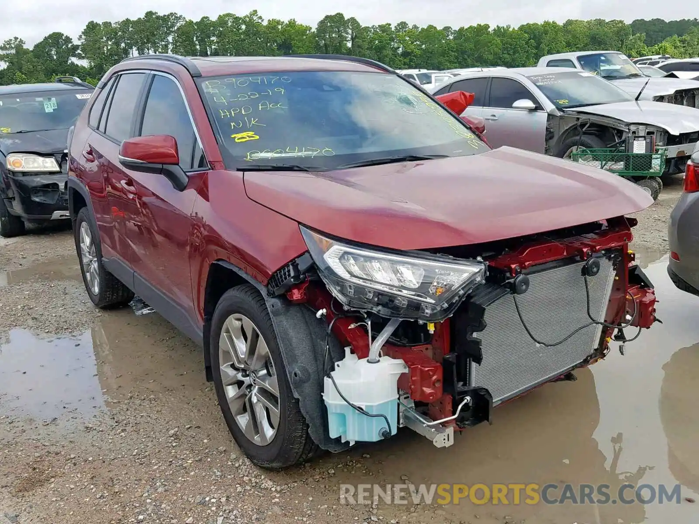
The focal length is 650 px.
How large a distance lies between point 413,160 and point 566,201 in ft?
2.90

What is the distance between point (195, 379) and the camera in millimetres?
3959

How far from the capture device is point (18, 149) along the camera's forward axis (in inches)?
303

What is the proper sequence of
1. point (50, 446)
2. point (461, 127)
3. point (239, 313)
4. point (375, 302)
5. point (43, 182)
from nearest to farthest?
point (375, 302) → point (239, 313) → point (50, 446) → point (461, 127) → point (43, 182)

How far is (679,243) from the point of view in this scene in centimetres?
385

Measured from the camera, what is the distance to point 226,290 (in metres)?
3.04

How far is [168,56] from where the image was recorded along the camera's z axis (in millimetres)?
3906

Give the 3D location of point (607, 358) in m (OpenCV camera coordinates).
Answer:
(1.56, 0.58, 3.89)

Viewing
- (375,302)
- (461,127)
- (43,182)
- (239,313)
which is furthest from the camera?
(43,182)

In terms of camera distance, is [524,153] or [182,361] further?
[182,361]

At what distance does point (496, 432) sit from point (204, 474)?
141 cm

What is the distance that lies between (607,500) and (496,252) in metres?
1.14

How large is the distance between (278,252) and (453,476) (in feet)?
4.21

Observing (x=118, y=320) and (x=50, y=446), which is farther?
(x=118, y=320)

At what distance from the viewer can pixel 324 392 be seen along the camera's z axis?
8.02ft

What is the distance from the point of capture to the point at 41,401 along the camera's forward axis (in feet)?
12.4

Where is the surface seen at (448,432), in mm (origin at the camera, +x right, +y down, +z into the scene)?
(373, 639, 2426)

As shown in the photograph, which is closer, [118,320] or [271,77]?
[271,77]

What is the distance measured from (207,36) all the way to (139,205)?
55.7m

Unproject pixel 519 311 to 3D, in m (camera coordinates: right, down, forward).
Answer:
(0.67, 0.20, 2.54)

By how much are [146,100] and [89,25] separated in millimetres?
59331

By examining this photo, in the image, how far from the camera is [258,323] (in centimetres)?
265

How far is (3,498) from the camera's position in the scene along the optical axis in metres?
2.86
